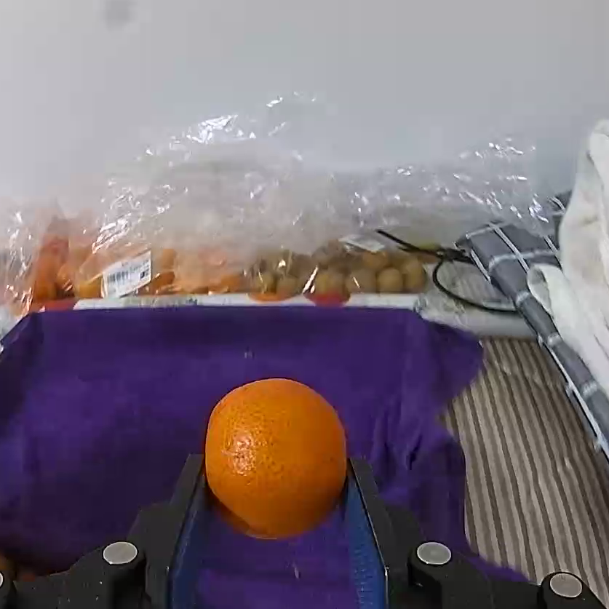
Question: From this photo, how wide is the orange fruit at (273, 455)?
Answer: Looks like 3.4 cm.

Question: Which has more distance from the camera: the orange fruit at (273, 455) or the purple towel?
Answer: the purple towel

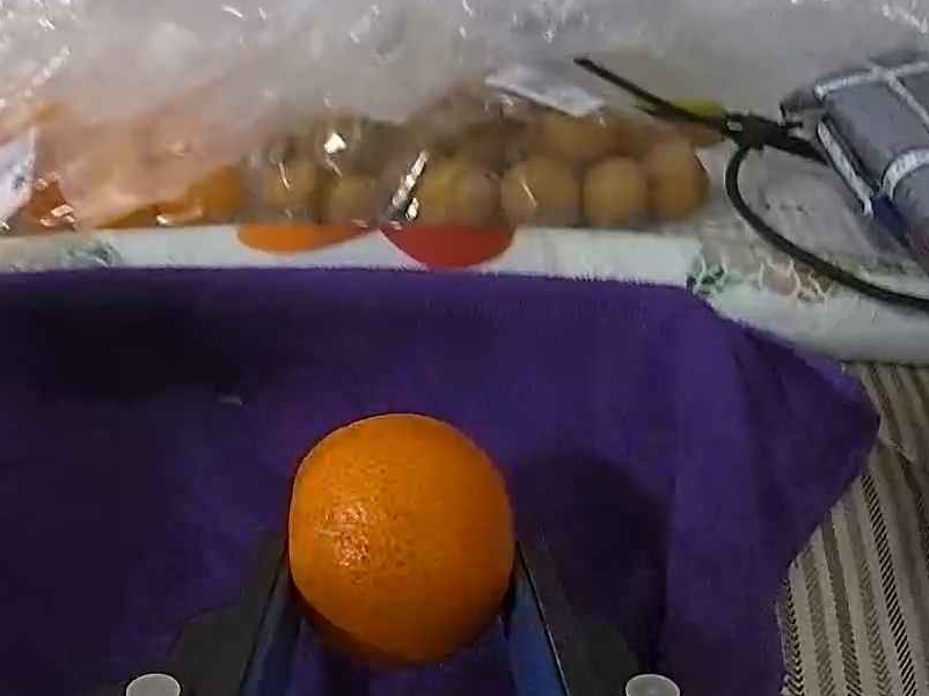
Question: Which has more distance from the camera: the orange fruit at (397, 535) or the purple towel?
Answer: the purple towel

